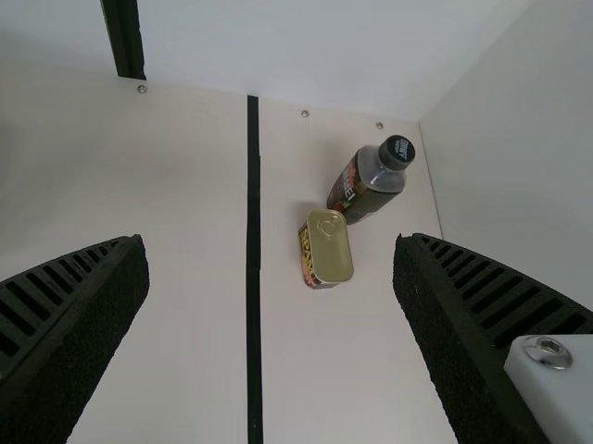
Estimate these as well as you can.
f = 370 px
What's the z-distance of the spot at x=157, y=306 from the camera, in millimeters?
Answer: Around 433 millimeters.
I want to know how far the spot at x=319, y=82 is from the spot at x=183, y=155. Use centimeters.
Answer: Best guess: 24.2 centimeters.
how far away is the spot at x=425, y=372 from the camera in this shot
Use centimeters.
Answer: 49.5 centimeters, roughly.
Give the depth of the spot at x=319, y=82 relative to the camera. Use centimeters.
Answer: That's 57.8 centimeters.
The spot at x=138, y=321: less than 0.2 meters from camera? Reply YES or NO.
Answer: NO.
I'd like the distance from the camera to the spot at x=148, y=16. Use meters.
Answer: That's 0.457 meters.
